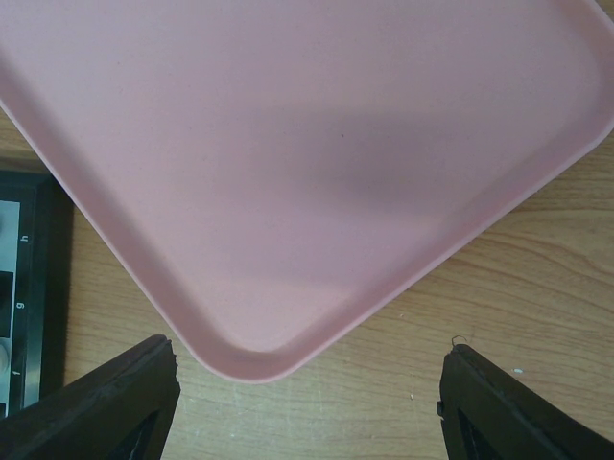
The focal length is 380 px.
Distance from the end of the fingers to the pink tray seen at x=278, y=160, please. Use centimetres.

10.3 cm

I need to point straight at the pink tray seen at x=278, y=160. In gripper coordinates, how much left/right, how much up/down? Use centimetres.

1.6 cm left, 2.5 cm up

